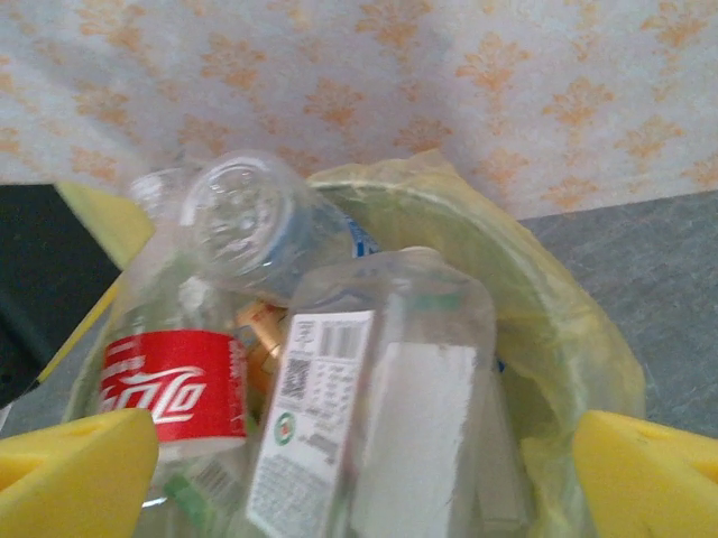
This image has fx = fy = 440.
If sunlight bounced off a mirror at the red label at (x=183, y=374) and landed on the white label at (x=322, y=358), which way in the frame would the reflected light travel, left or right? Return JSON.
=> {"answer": "right"}
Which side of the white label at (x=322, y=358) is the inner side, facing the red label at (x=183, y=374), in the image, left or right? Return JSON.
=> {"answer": "left"}
